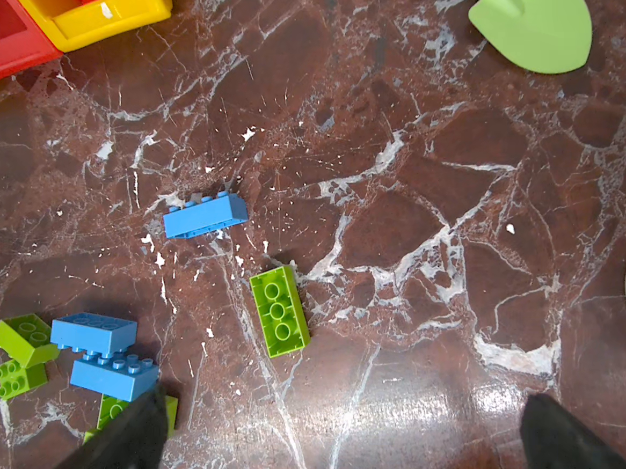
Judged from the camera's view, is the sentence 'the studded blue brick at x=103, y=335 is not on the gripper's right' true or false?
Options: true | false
true

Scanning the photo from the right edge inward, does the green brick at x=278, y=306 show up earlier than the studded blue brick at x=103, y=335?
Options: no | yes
yes

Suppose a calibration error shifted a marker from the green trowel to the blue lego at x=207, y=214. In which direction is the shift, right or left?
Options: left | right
left

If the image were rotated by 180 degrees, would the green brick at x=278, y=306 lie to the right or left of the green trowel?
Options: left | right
right

